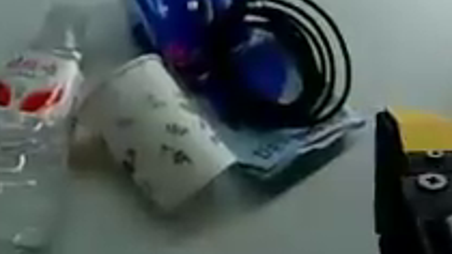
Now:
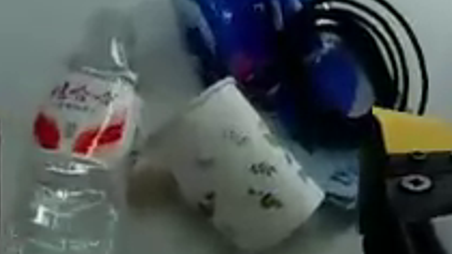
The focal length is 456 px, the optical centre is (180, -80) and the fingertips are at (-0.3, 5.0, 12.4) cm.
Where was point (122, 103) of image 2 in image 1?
[65, 75]
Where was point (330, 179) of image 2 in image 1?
[252, 153]
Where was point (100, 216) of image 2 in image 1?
[42, 171]
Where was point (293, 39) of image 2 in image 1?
[223, 32]
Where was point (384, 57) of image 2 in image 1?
[312, 50]
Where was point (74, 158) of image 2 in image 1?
[21, 115]
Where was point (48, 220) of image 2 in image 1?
out of view
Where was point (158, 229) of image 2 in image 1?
[92, 186]
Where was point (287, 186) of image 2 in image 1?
[198, 147]
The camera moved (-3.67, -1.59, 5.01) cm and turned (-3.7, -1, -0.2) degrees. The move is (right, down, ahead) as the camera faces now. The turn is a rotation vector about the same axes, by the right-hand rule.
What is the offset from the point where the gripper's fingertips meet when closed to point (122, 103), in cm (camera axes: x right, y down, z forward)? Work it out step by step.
In image 1: (65, 75)
Lens distortion: large, but it has little effect on this depth
Corrected for the turn = (65, 75) rotated by (3.7, 1, 0.2) degrees = (75, 42)
Parallax in y = 42 - 103 = -61 px
Pixels from centre = 42 - (-80) = 122 px
Depth = (focal length * move down - pixels from centre * move ahead) / parallax = (456 * (-1.59) - 122 * 5.01) / (-61) = (-725.04 - 611.22) / (-61) = -1336.26 / (-61) = 21.9 cm
Right of the camera: about -3.0 cm
Down from the camera: about 9.5 cm
From the fingertips = (right, down, depth) - fingertips = (-3.0, 9.5, 21.9) - (-0.3, 5.0, 12.4) = (-2.7, 4.5, 9.5) cm
Between the fingers? no
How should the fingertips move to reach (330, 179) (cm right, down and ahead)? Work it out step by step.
In image 1: (252, 153)
Lens distortion: too large to triangulate
Depth by eye: about 22.1 cm
Right of the camera: about 8.7 cm
Down from the camera: about 14.9 cm
From the fingertips = (right, down, depth) - fingertips = (8.7, 14.9, 22.1) - (-0.3, 5.0, 12.4) = (9.0, 9.9, 9.7) cm
Between the fingers? no
